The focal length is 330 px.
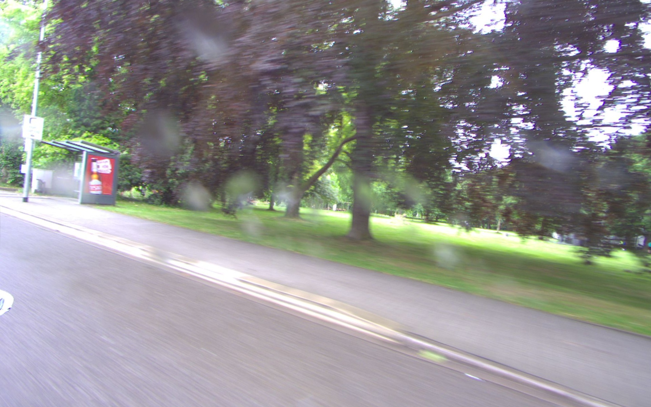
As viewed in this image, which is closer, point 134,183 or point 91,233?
point 91,233

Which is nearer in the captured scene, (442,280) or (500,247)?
(442,280)

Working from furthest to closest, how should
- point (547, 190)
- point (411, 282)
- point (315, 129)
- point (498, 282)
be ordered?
point (498, 282), point (411, 282), point (315, 129), point (547, 190)

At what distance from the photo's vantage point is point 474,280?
7.65 meters

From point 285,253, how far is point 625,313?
716 cm

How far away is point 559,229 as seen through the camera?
10.4 meters

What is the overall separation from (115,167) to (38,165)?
21.0 feet

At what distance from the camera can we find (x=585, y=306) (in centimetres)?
654

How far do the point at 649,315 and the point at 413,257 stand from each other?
5.15 m

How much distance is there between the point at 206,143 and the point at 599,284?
1138cm

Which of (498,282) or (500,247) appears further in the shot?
(500,247)

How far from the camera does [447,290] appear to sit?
22.1 ft

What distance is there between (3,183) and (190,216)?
17.9 meters

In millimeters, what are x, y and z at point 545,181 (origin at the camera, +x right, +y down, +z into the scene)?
(3245, -440, 4963)

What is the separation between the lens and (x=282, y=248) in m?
9.46

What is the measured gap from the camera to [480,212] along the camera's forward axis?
17.6 m

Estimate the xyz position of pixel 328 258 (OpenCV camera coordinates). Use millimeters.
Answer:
(41, 1150, 8683)

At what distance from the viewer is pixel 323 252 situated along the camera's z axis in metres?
9.42

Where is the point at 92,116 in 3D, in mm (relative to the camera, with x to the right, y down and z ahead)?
(-13720, -5379, 19545)

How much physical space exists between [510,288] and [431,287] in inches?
78.8

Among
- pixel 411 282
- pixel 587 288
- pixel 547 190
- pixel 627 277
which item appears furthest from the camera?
pixel 627 277

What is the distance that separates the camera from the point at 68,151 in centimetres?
1844

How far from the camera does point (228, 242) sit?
31.2 ft
